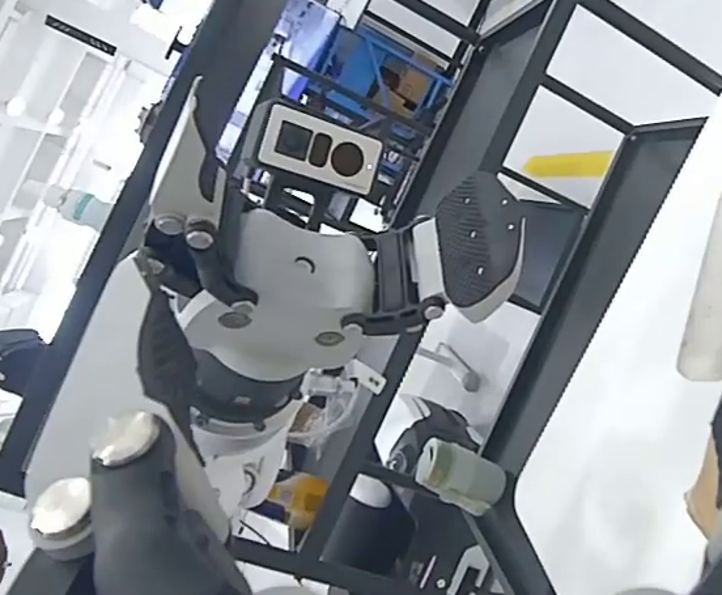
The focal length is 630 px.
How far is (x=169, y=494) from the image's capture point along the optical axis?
0.266ft

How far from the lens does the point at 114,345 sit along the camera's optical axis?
104 mm

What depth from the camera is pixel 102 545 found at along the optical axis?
0.079 m

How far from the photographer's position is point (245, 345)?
0.876 feet

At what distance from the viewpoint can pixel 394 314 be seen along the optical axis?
0.257 m

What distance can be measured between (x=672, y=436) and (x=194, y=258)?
1.348 ft

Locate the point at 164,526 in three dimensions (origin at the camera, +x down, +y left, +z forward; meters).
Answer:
(0.024, 0.021, 0.078)

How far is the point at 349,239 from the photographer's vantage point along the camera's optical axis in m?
0.263

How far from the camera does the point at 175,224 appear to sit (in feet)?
0.729

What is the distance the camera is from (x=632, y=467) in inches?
20.54

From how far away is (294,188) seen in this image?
0.320 metres

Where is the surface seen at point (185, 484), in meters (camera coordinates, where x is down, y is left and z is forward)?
(0.022, 0.021, 0.085)

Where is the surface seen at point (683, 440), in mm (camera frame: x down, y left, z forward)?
(116, -243, 473)
